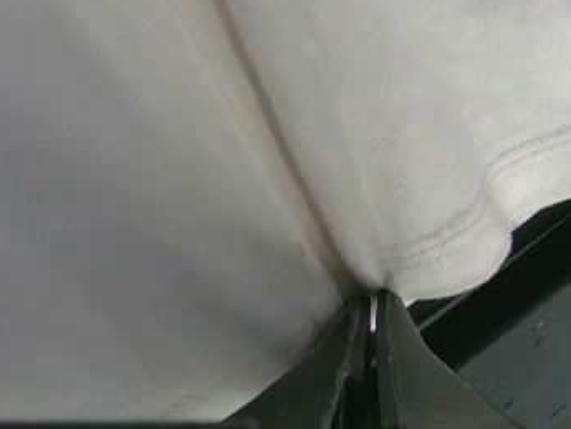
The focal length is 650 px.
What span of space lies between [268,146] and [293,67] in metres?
0.015

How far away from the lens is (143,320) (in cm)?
11.8

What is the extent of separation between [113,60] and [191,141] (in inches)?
0.68

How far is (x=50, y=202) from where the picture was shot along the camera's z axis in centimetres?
10.1

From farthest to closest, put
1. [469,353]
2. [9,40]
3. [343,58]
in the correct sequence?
[469,353], [343,58], [9,40]

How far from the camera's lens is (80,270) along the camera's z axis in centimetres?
10.8

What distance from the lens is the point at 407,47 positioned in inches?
4.53

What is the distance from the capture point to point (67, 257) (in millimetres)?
106

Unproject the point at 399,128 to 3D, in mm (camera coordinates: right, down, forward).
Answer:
(21, -16, 120)

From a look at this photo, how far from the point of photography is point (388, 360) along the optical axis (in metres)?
0.103

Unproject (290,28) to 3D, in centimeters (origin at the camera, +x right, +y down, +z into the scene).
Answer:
(0.1, -2.9, 10.3)

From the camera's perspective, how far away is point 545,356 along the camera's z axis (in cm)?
20.5

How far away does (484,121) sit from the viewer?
12.9cm

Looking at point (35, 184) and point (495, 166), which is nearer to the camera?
point (35, 184)

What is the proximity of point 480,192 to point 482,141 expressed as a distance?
1.1 cm

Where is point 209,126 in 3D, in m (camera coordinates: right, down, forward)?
(-0.012, -0.014, 0.107)

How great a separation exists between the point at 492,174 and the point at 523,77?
0.069 ft

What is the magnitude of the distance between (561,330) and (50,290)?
0.161 metres

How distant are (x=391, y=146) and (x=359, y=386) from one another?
0.151ft

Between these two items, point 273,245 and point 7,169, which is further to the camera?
point 273,245

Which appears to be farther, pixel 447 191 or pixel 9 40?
pixel 447 191

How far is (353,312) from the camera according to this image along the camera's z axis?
0.430 ft

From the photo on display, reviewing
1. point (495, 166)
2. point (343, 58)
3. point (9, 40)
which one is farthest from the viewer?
point (495, 166)
